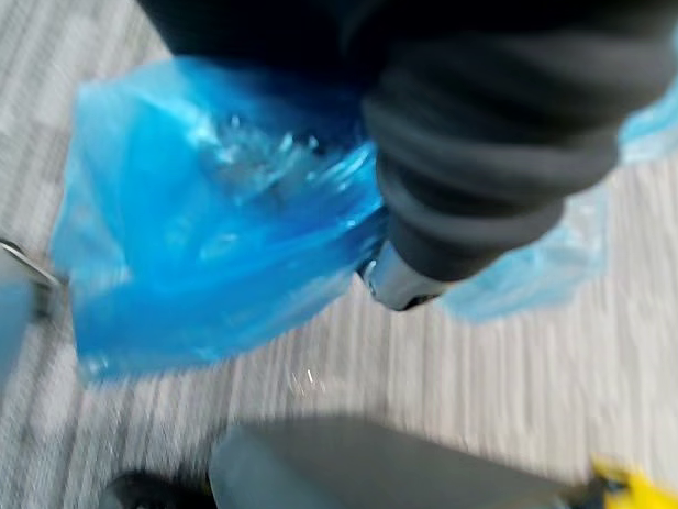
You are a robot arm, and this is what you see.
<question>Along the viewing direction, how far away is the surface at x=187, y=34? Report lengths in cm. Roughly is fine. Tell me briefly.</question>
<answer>I'd estimate 9 cm.</answer>
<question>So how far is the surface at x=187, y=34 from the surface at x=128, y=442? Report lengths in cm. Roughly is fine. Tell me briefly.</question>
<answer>The distance is about 55 cm.</answer>
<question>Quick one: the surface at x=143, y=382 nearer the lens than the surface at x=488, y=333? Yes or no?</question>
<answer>yes</answer>
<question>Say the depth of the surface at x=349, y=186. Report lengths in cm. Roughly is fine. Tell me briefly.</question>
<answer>Somewhere near 11 cm.</answer>
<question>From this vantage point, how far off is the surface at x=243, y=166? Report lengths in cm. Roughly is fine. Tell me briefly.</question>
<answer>11 cm, roughly.</answer>
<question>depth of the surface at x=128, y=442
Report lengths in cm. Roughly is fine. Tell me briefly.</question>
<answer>It's 45 cm away.</answer>
